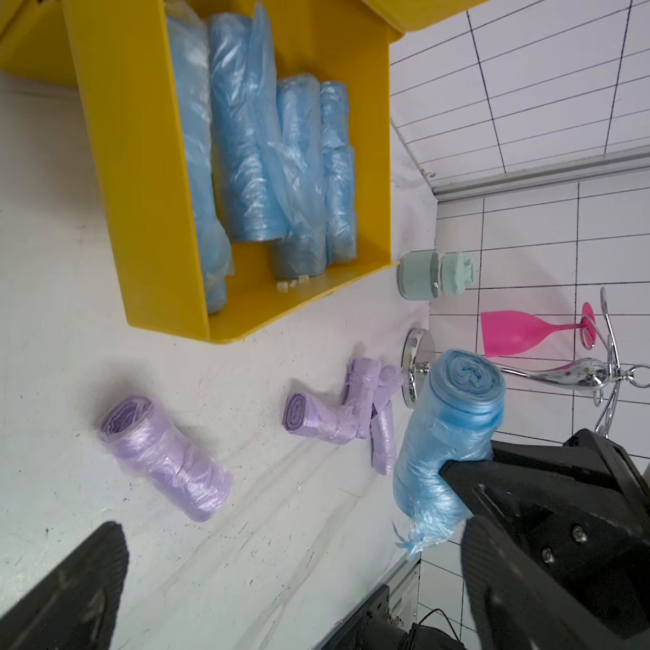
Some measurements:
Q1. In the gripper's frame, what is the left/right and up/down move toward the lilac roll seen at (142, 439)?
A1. Left by 8.4 centimeters, down by 6.7 centimeters

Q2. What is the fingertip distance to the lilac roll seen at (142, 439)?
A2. 14.9 centimeters

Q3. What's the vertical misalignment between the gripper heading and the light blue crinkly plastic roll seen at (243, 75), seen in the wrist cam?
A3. Up by 10.9 centimeters

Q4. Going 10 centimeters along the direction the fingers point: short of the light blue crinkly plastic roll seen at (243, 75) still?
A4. Yes

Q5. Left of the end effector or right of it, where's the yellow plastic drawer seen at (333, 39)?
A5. Right

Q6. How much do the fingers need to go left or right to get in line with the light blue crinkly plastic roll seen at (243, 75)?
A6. Left by 1.9 centimeters

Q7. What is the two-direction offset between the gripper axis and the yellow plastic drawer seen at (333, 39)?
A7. Right by 3.5 centimeters, up by 13.9 centimeters

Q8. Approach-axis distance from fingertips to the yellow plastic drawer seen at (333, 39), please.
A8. 24.6 centimeters

